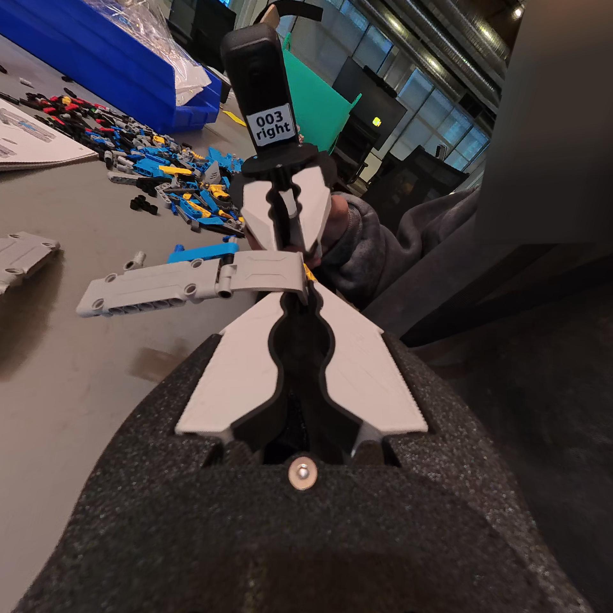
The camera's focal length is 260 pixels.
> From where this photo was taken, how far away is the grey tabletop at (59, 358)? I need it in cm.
~15.2 cm
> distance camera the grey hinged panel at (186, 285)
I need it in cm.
~12.5 cm
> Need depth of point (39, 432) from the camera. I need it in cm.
~12.7 cm
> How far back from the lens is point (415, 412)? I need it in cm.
~6.8 cm
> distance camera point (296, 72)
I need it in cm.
~112.7 cm
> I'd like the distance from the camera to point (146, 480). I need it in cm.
~5.4 cm
